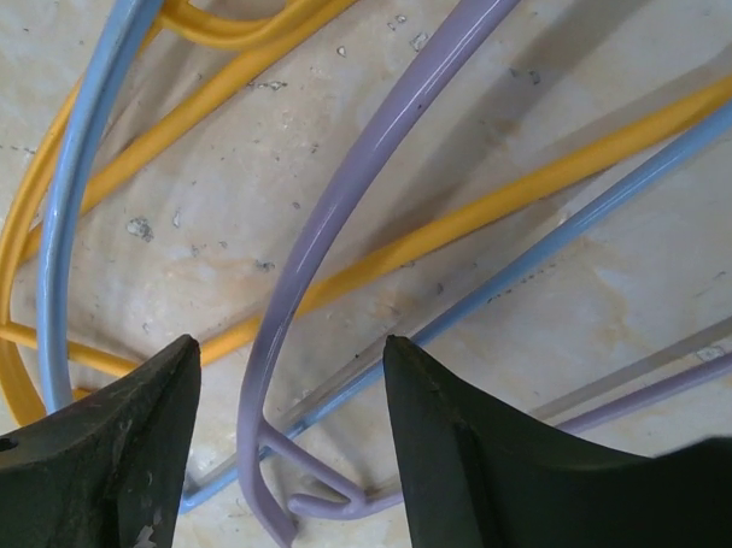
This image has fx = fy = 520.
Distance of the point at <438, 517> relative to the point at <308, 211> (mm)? Roughly 88 millimeters.
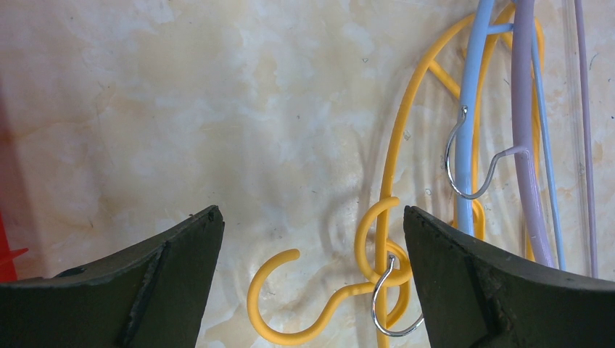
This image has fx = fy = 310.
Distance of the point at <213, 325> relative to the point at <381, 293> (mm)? Roughly 113 millimeters.
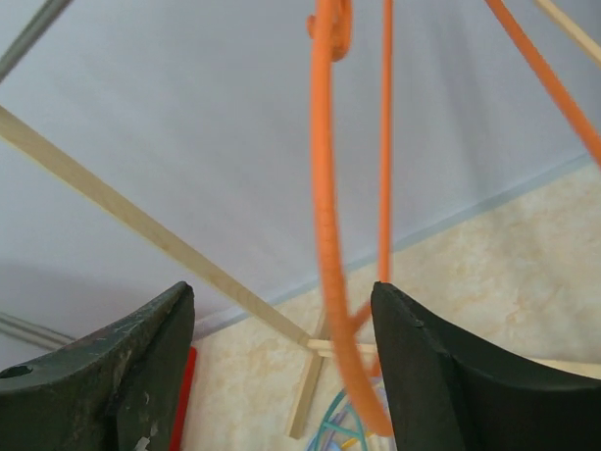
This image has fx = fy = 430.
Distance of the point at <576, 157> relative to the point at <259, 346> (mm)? Roughly 605 millimeters.
